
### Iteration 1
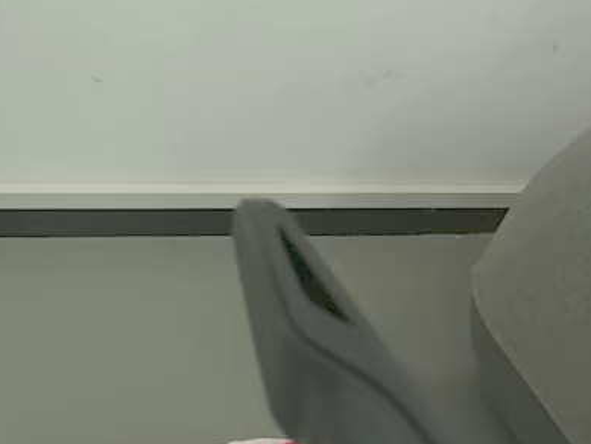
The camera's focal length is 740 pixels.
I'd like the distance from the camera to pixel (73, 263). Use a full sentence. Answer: The camera's distance to pixel (73, 263) comes out to 78.3 cm.

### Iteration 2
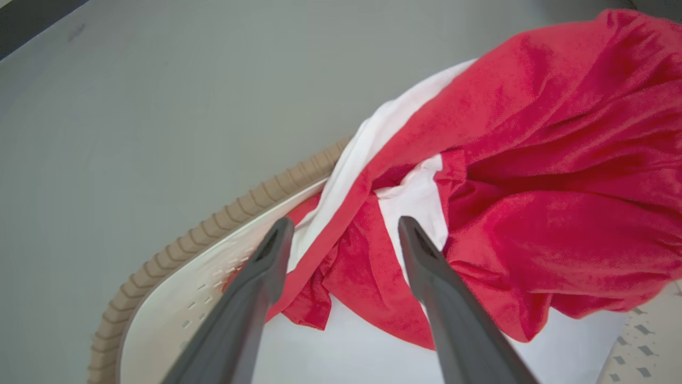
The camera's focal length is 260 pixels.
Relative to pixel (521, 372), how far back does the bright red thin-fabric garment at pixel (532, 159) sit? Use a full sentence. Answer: The depth of the bright red thin-fabric garment at pixel (532, 159) exceeds that of pixel (521, 372) by 10.0 cm.
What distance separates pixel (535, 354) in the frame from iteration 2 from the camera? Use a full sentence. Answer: From the lens, pixel (535, 354) in the frame from iteration 2 is about 20.2 cm away.
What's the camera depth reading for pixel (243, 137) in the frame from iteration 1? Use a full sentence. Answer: The photo places pixel (243, 137) in the frame from iteration 1 at a depth of 81.8 cm.

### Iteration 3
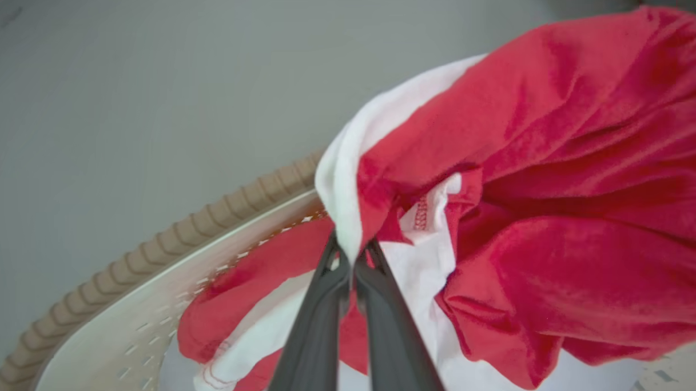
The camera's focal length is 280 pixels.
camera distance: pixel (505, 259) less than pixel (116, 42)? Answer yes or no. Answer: yes
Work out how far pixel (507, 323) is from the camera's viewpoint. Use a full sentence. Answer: The camera sees pixel (507, 323) at a depth of 13.5 cm.
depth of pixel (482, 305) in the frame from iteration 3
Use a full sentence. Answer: The camera depth at pixel (482, 305) in the frame from iteration 3 is 13.4 cm.
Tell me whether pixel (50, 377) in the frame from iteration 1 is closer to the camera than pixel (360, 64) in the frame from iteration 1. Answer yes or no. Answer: yes
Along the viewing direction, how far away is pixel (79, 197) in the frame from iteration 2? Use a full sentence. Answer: The camera depth at pixel (79, 197) in the frame from iteration 2 is 30.7 cm.
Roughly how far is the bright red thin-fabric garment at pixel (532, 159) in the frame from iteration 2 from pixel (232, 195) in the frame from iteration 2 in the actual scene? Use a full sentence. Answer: The actual distance between the bright red thin-fabric garment at pixel (532, 159) in the frame from iteration 2 and pixel (232, 195) in the frame from iteration 2 is close to 27.8 cm.
